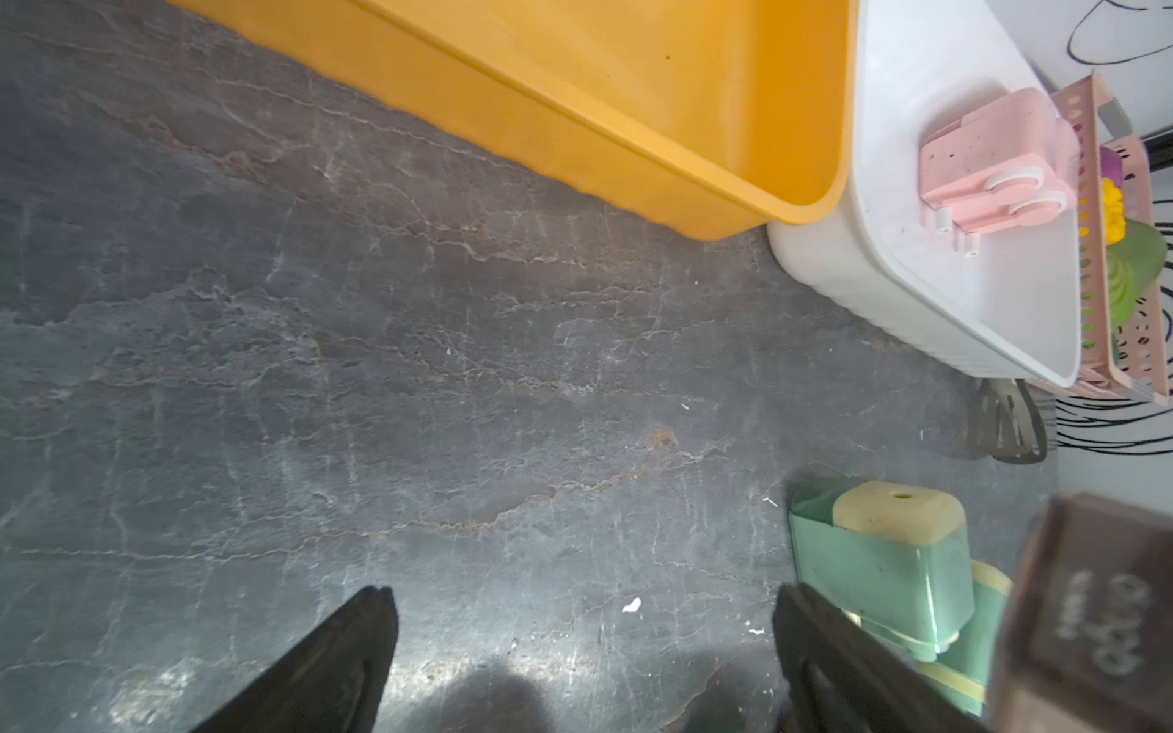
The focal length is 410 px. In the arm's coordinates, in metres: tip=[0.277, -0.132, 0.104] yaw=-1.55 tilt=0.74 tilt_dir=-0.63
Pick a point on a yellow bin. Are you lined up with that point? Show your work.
Yellow bin: pixel (678, 105)
Going straight down, the gripper lands at: (474, 512)
Offset right in the picture ~ 0.118 m
Offset up in the picture ~ 0.216 m
Picture right, in the arm's axes = (cos(yaw), sin(yaw)) = (cos(-1.55), sin(-1.55)) = (0.021, -1.000)
Picture up, in the arm's axes = (-sin(yaw), cos(yaw)) = (1.000, 0.021)
Move = offset right * picture right + offset up * picture up = 0.118 * (0.021, -1.000) + 0.216 * (1.000, 0.021) = (0.218, -0.113) m
New position = tip + move = (0.277, -0.132) + (0.218, -0.113) = (0.495, -0.245) m
Distance to move = sqrt(0.218**2 + (-0.113)**2) = 0.246 m
Lined up (within 0.02 m)? 0.246 >= 0.02, so no
